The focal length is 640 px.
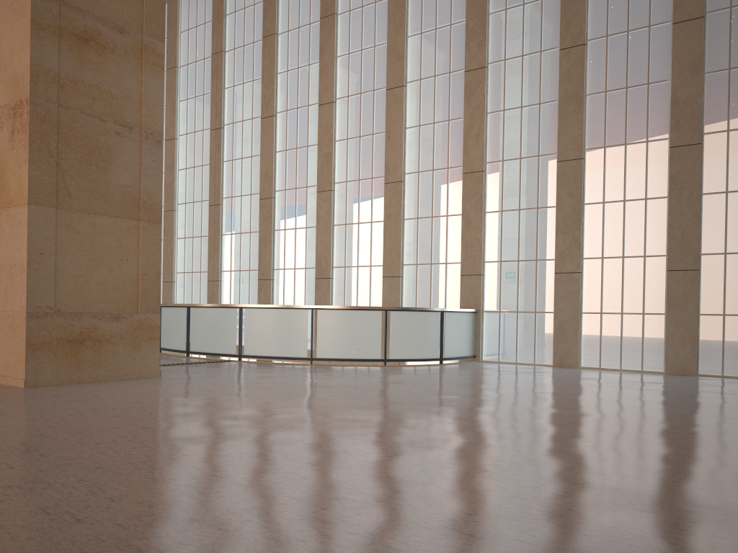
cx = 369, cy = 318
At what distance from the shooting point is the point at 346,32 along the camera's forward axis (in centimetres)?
2516

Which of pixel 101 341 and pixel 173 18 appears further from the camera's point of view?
pixel 173 18

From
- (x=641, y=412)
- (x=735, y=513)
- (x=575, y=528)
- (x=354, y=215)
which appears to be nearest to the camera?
(x=575, y=528)

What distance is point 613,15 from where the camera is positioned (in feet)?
63.0

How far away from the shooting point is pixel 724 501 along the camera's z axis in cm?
543

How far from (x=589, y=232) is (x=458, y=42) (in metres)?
8.35

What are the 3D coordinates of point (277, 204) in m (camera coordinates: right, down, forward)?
(-3.90, -4.85, 27.27)

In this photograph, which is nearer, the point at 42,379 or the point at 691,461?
the point at 691,461

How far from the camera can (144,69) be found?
46.6 ft

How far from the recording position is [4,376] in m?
12.7

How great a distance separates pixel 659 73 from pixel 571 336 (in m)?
8.03

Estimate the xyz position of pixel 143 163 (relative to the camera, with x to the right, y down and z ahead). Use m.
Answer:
(-5.02, -3.46, 14.22)

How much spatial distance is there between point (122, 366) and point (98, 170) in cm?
419

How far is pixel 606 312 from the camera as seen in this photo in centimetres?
1923

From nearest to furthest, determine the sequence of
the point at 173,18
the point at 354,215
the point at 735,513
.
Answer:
the point at 735,513 → the point at 354,215 → the point at 173,18

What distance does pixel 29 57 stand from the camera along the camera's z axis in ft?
40.0

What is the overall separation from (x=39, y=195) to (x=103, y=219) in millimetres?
1390

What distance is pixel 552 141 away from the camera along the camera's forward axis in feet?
66.5

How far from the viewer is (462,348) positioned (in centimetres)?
2085

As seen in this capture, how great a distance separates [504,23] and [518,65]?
5.19 feet

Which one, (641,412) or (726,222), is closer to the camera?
(641,412)

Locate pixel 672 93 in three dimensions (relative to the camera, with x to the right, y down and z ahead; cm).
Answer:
(861, -637, 1808)

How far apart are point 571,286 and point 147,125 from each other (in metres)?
12.9
